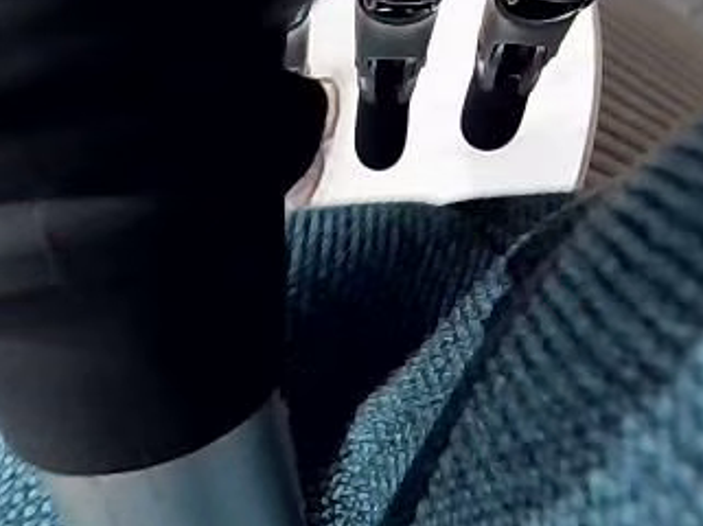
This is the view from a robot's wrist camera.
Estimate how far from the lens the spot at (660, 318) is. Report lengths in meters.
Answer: 0.067 meters
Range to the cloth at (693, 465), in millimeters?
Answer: 61 millimeters
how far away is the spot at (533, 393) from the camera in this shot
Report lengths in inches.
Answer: 3.0 inches
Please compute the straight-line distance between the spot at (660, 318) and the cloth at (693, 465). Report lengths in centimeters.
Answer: 1.4 centimeters
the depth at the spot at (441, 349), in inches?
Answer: 3.6 inches
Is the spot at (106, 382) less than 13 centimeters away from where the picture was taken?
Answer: yes
